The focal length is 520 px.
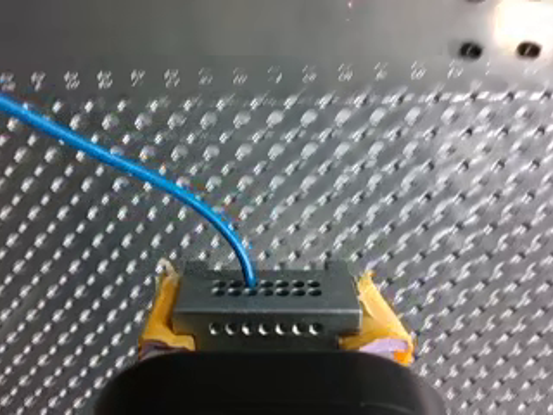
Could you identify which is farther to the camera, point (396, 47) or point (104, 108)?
point (104, 108)

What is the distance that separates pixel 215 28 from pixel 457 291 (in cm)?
22.2

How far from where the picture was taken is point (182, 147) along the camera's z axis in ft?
1.040

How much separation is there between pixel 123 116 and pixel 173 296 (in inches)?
8.08

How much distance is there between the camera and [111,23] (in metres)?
0.293

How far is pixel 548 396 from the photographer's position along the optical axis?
14.60 inches

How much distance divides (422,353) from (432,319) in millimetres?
28

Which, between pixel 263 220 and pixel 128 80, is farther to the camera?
pixel 263 220

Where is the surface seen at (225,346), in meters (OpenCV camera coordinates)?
(-0.012, 0.033, 0.123)

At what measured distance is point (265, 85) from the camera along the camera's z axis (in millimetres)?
301

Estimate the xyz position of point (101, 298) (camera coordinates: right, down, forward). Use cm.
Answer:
(-12.3, 6.4, 36.1)

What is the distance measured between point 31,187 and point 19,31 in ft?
0.312

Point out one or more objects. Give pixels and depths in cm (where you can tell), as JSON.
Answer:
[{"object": "blue cable", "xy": [106, 154]}, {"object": "grey connector block", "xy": [268, 322], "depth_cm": 12.1}]

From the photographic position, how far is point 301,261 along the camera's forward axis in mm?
342

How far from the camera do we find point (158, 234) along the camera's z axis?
0.340 meters

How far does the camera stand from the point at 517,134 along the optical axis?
304mm

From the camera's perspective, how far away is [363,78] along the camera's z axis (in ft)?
0.974

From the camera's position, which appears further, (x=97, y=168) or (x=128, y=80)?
(x=97, y=168)
